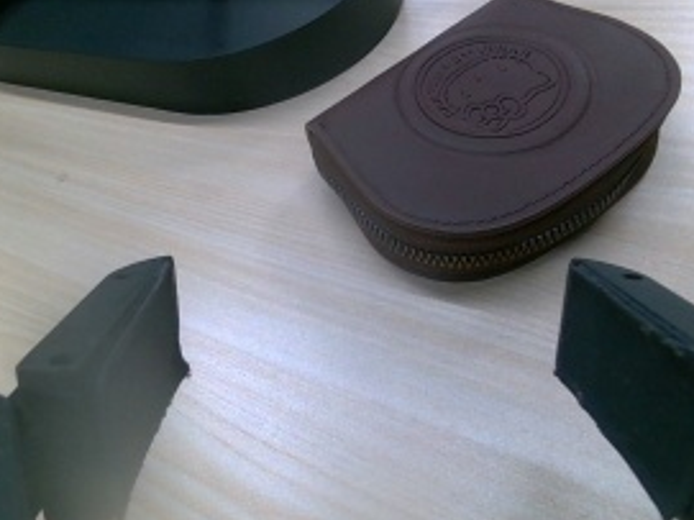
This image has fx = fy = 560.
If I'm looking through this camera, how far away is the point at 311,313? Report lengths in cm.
18cm
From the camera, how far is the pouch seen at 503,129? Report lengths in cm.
17cm
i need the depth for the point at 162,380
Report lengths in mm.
89mm
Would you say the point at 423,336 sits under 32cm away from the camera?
yep
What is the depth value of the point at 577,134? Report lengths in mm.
165mm
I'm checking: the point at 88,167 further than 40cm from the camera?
nope
